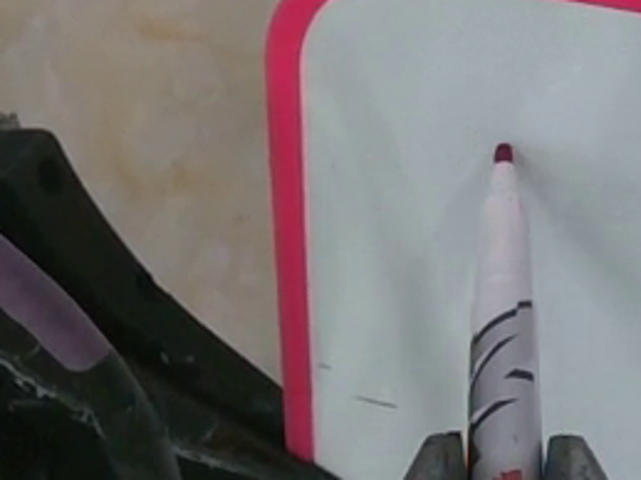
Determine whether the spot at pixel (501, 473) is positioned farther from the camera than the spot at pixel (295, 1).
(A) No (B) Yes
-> A
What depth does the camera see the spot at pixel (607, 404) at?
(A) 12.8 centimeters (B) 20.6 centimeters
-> B
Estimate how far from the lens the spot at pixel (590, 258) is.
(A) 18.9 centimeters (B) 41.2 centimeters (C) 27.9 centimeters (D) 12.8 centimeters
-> A
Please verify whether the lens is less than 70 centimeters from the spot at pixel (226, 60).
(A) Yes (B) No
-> A
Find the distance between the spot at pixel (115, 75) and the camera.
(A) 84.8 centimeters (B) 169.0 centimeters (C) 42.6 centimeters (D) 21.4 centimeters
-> C
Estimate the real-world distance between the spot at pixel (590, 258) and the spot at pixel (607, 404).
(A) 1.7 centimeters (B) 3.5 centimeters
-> B
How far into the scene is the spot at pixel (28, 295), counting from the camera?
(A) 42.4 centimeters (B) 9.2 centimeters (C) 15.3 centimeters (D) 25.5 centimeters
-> C
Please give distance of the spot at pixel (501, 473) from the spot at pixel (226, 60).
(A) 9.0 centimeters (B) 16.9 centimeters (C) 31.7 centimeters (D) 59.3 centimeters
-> C
